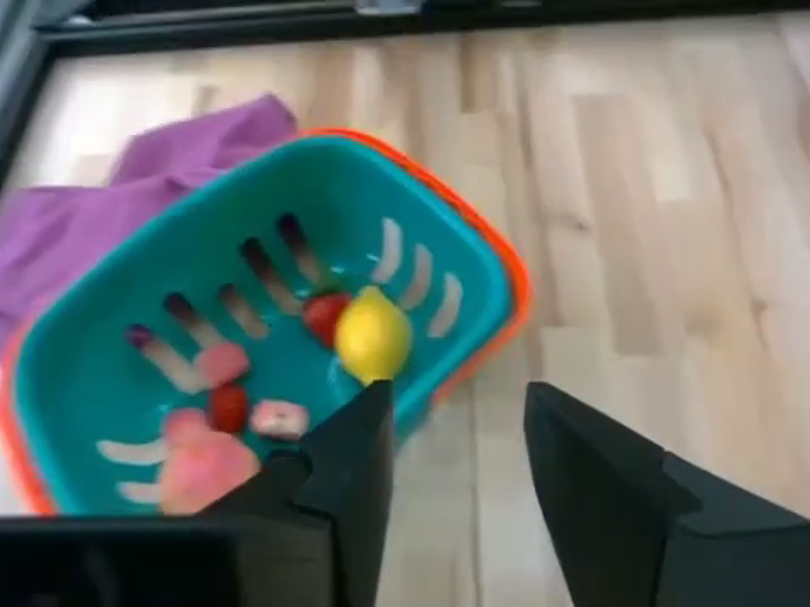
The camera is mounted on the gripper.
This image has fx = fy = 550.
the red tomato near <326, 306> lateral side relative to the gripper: Left
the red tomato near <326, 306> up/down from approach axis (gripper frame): Down by 2.4 in
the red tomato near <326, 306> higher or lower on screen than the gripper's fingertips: Higher
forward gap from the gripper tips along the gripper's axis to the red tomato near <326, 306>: 8.9 in
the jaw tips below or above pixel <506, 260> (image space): Below
